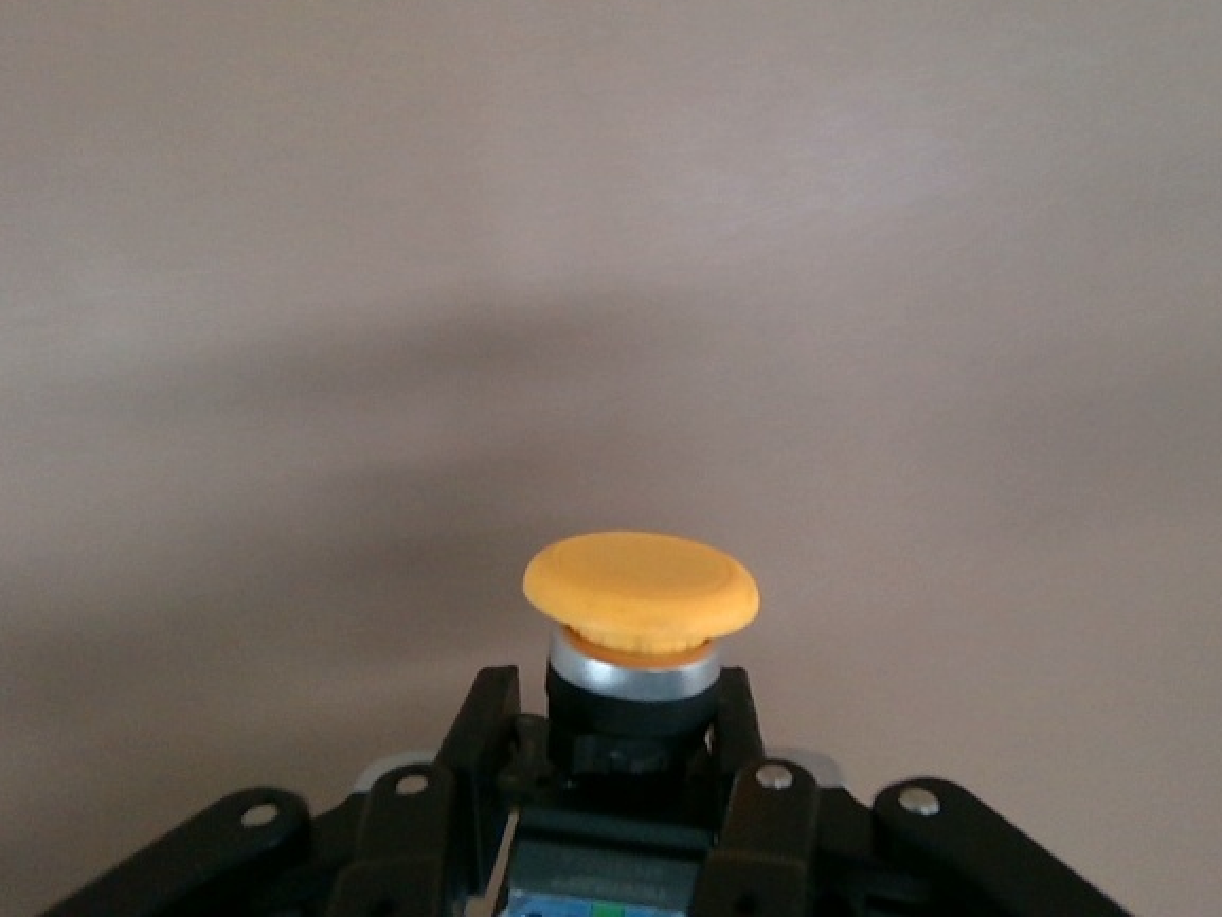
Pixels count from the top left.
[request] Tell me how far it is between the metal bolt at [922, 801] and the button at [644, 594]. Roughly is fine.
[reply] 2 inches
